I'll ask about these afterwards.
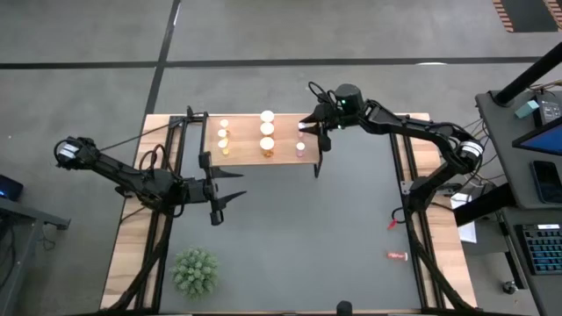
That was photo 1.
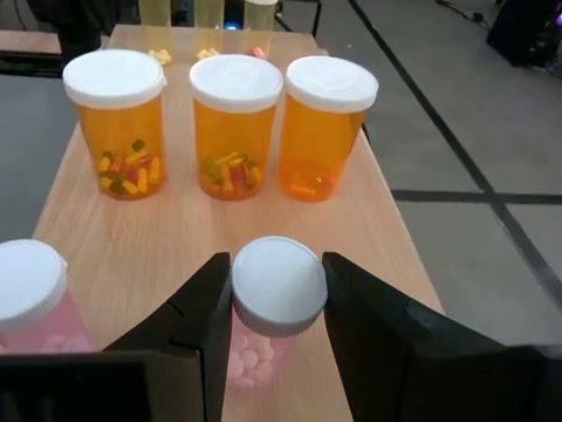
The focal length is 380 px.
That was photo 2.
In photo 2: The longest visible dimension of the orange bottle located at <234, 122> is 0.078 m.
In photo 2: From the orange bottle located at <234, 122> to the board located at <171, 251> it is 0.072 m.
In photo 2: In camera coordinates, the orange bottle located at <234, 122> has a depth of 0.184 m.
